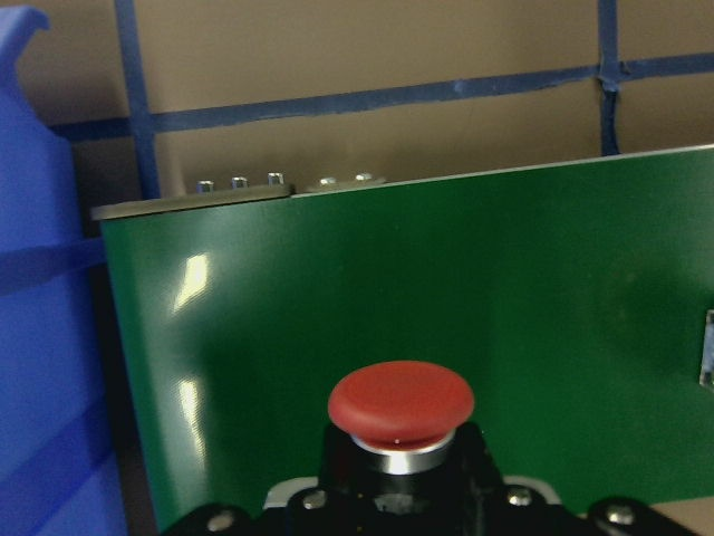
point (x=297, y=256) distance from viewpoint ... 20.9 cm
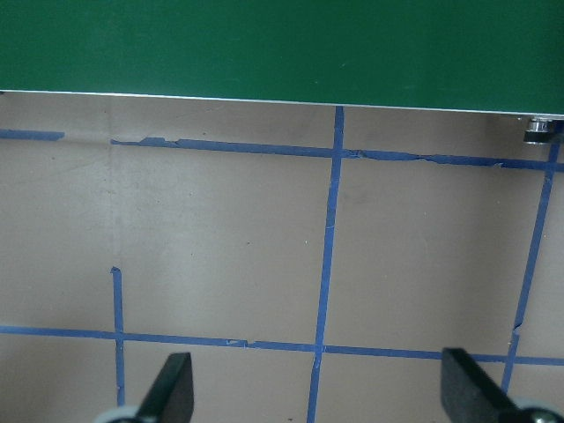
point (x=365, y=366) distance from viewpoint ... 50.8 cm
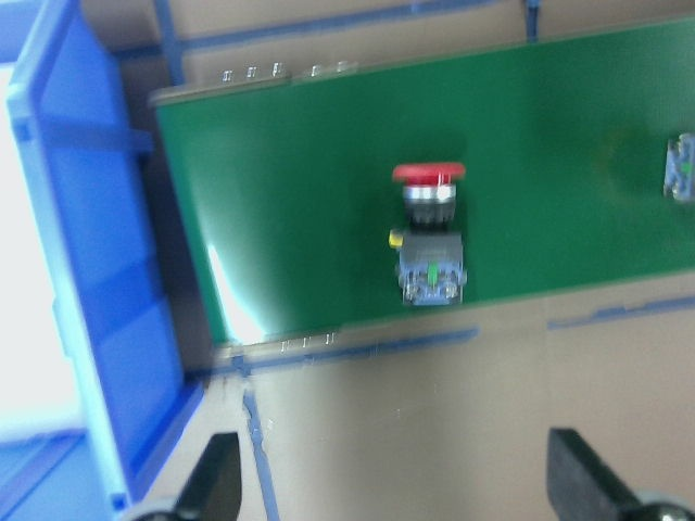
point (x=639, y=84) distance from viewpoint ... 30.1 cm
